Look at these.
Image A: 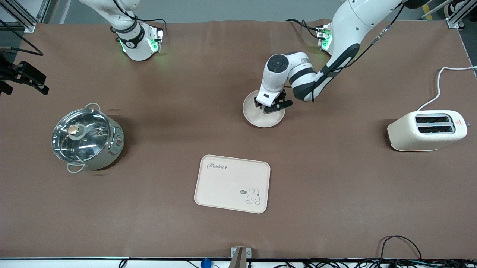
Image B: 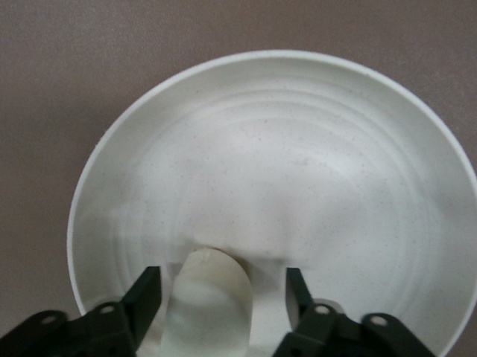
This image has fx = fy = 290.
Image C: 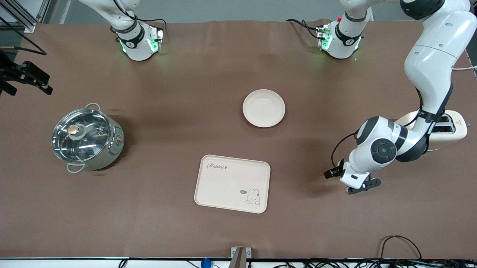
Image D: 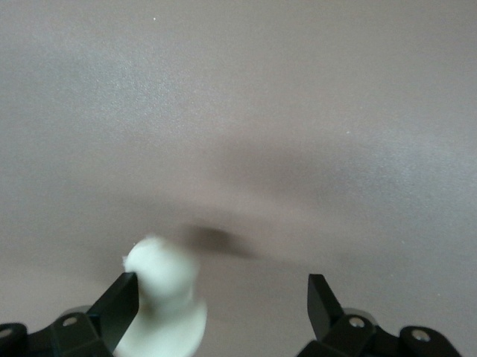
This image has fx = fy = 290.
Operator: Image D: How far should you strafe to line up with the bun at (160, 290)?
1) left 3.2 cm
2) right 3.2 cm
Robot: 1
